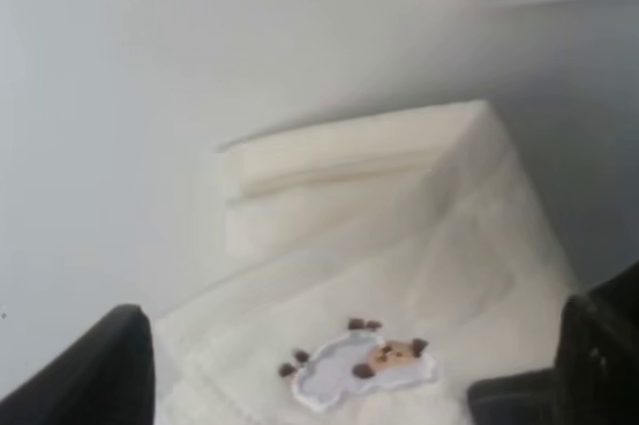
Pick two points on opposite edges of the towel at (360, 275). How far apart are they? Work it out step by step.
Real span ≈ 15.5 cm
Edge pixels: (205, 290), (563, 256)
Apparent span = √((563 - 205)² + (290 - 256)²) = 360 px
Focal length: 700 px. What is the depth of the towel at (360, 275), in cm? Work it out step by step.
Depth = focal length · real span / apparent span = 700 · 15.5 / 360 = 30.1 cm
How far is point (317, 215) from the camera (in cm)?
28.6
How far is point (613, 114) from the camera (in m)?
0.296
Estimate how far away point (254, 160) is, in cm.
27.4
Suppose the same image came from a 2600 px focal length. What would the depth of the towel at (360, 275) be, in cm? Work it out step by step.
Depth = focal length · real span / apparent span = 2600 · 15.5 / 360 = 111.9 cm
